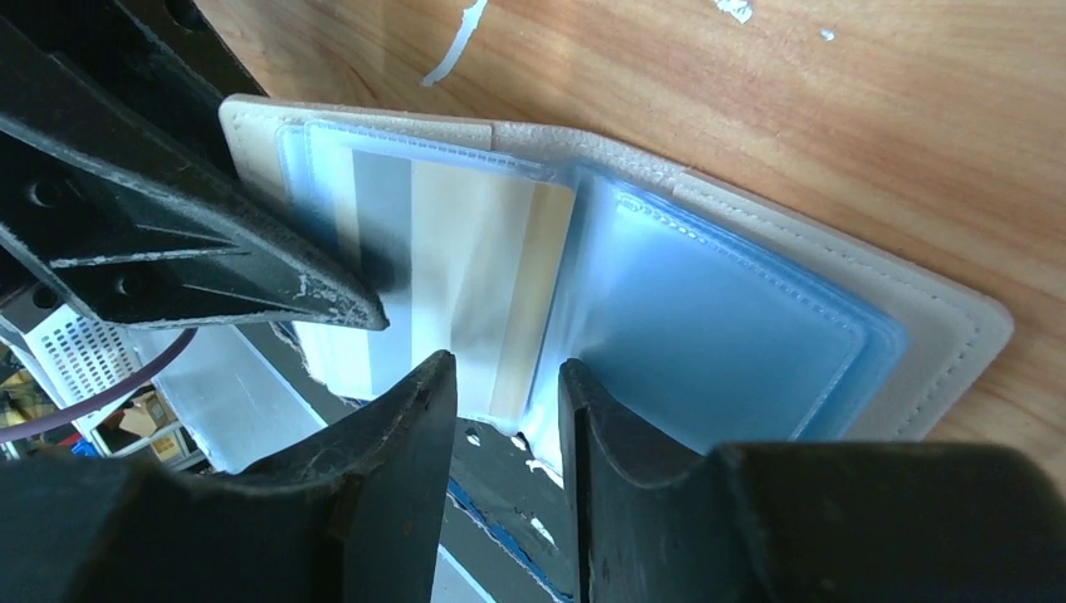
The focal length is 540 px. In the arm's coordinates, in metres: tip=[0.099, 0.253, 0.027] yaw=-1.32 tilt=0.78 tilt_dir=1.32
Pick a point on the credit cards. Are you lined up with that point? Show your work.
Credit cards: at (465, 284)
Where the gripper would land if lowered vertically: (515, 357)
Offset right in the picture ≈ -0.010 m
Offset up in the picture ≈ 0.023 m
Picture right, in the arm's axes = (cos(yaw), sin(yaw)) = (cos(-1.32), sin(-1.32)) = (0.248, -0.969)
Picture up, in the arm's axes = (-sin(yaw), cos(yaw)) = (0.969, 0.248)
Move = offset right × picture right + offset up × picture up = -0.010 × (0.248, -0.969) + 0.023 × (0.969, 0.248) = (0.020, 0.015) m
Target = tip + move = (0.099, 0.253) + (0.020, 0.015) = (0.119, 0.268) m
Distance to move = √(0.020² + 0.015²) = 0.025 m
Lined up (within 0.02 m)? 0.025 ≥ 0.02, so no
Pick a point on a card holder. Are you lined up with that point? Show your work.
Card holder: at (958, 331)
Where the gripper would land if lowered vertically: (515, 357)
Offset right in the picture ≈ 0.088 m
Offset up in the picture ≈ 0.041 m
Picture right, in the arm's axes = (cos(yaw), sin(yaw)) = (cos(-1.32), sin(-1.32)) = (0.248, -0.969)
Picture up, in the arm's axes = (-sin(yaw), cos(yaw)) = (0.969, 0.248)
Move = offset right × picture right + offset up × picture up = 0.088 × (0.248, -0.969) + 0.041 × (0.969, 0.248) = (0.062, -0.075) m
Target = tip + move = (0.099, 0.253) + (0.062, -0.075) = (0.161, 0.178) m
Distance to move = √(0.062² + (-0.075)²) = 0.097 m
Lined up (within 0.02 m)? 0.097 ≥ 0.02, so no
